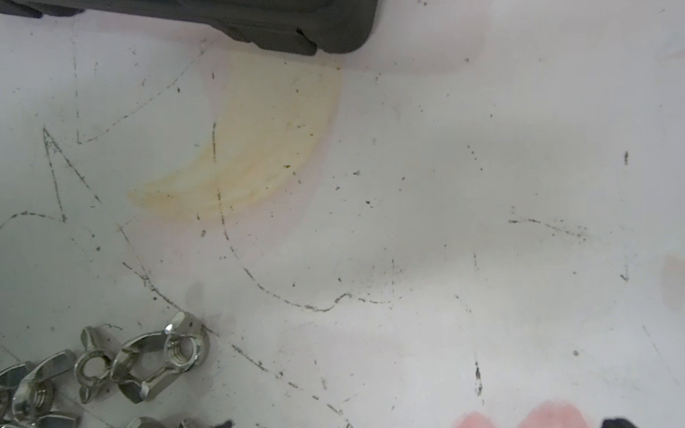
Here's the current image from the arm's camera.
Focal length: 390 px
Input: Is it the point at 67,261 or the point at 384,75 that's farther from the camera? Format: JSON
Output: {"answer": "point at 67,261"}
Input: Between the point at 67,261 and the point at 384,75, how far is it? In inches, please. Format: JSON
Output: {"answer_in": 7.4}
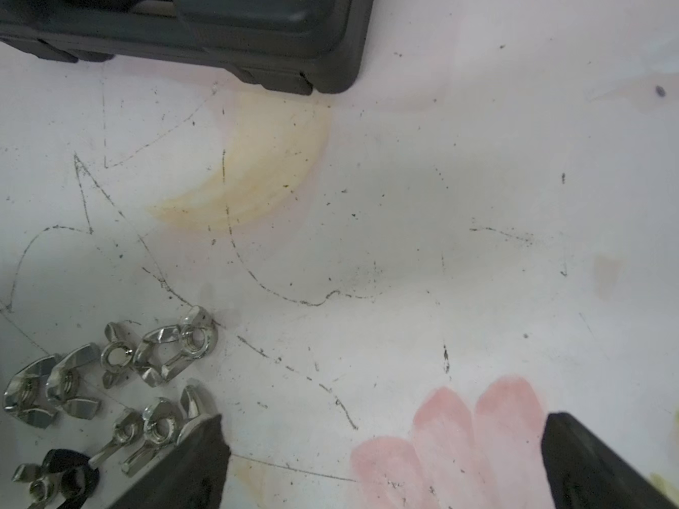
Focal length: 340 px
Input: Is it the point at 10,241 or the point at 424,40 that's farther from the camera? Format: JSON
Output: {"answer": "point at 10,241"}
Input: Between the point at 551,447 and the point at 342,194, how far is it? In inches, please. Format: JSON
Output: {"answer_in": 5.6}
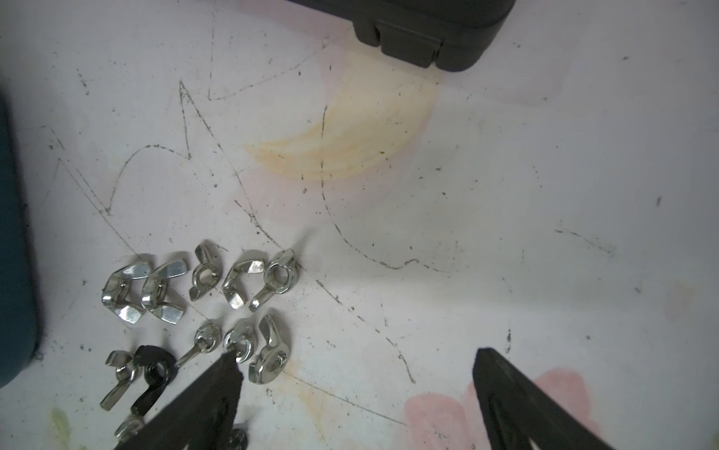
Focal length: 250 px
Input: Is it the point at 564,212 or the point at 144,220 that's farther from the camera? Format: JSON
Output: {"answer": "point at 144,220"}
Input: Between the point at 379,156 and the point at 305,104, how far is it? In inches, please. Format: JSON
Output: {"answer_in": 2.2}
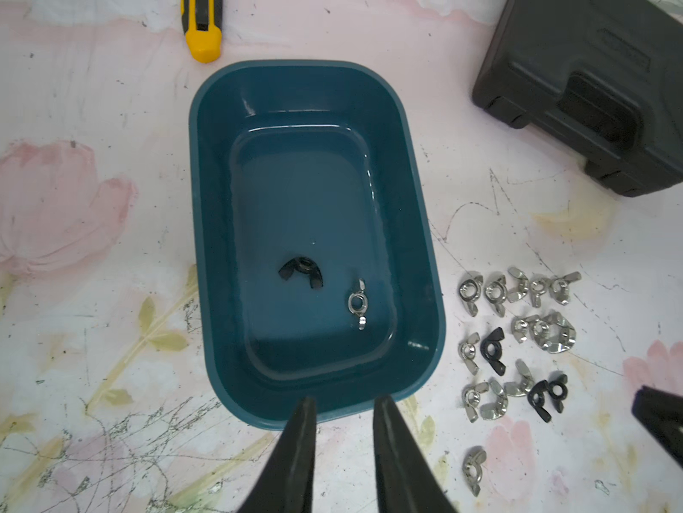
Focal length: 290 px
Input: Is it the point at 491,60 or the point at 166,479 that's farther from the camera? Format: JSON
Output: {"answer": "point at 491,60"}
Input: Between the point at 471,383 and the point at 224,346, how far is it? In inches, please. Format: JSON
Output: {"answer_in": 8.8}
